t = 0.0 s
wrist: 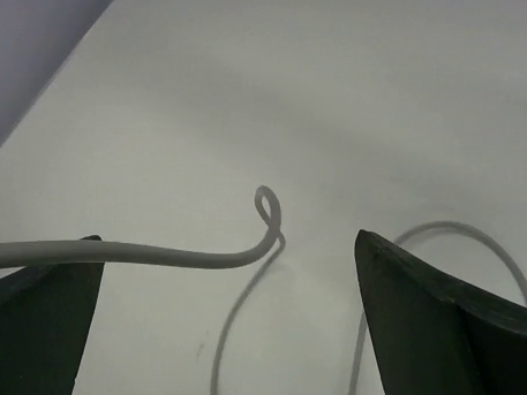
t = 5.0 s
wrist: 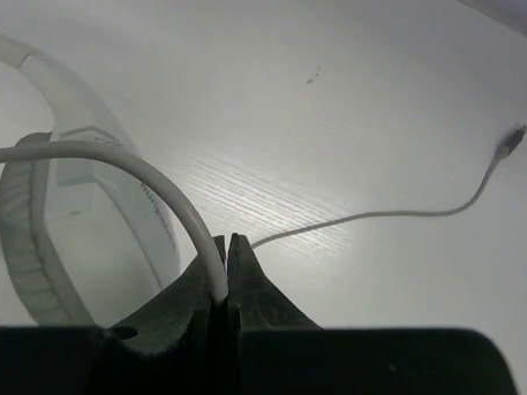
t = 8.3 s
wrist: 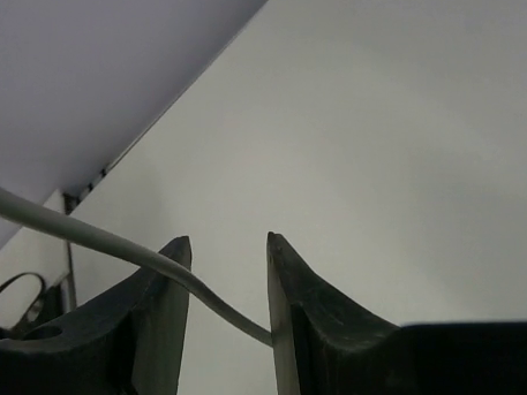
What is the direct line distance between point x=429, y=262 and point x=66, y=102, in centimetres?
52.0 centimetres
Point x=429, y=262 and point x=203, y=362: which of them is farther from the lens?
point x=203, y=362
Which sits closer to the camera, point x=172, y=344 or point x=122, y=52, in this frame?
point x=172, y=344
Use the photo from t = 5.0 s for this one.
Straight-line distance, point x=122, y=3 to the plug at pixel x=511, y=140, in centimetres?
47.7 centimetres
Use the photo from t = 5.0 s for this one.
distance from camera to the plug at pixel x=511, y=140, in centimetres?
56.2 centimetres
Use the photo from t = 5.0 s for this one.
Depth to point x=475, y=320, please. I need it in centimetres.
50.9 centimetres
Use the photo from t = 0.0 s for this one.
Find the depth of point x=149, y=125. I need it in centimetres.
47.3 centimetres
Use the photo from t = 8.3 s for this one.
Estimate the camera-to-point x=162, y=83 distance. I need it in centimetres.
63.7 centimetres
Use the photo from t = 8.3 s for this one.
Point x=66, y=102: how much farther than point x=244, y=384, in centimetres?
28.8 centimetres
